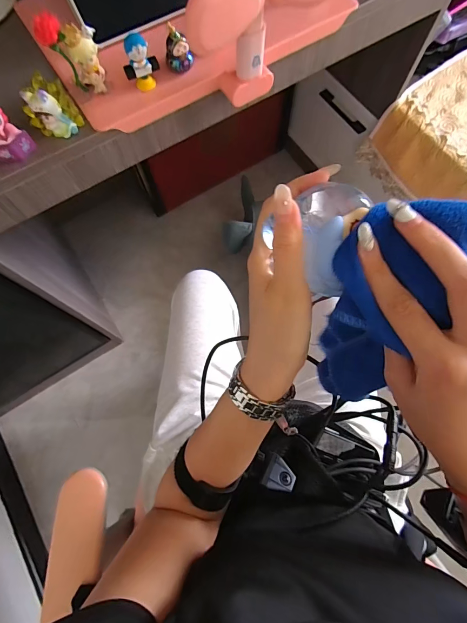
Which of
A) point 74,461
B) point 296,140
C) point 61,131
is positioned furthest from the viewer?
point 296,140

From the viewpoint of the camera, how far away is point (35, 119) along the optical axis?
0.42 metres

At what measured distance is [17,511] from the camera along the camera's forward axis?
2.979ft

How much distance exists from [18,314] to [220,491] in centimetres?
105.5

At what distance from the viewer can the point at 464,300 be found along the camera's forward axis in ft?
0.53

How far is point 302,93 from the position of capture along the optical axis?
105.4 cm

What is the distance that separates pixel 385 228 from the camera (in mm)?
181

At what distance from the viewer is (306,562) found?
21.9 cm

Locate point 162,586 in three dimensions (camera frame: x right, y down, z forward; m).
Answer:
(-0.048, 0.185, 0.218)

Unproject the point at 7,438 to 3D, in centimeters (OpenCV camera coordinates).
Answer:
(-72.2, 40.5, 103.1)

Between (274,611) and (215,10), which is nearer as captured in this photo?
(274,611)

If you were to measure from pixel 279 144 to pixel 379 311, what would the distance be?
1226 mm

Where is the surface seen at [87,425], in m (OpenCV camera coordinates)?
(-0.460, 0.359, 1.020)

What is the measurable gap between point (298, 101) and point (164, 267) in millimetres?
753

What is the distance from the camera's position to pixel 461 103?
814 millimetres

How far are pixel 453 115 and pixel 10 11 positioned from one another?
3.090ft

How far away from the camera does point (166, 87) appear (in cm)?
46.5

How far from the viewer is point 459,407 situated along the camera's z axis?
7.07 inches

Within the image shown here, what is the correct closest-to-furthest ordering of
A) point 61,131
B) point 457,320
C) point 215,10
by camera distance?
point 457,320
point 215,10
point 61,131

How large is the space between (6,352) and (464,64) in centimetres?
156.6

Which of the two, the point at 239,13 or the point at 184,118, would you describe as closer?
the point at 239,13

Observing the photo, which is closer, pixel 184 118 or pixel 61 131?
pixel 61 131

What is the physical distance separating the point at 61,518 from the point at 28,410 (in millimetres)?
790
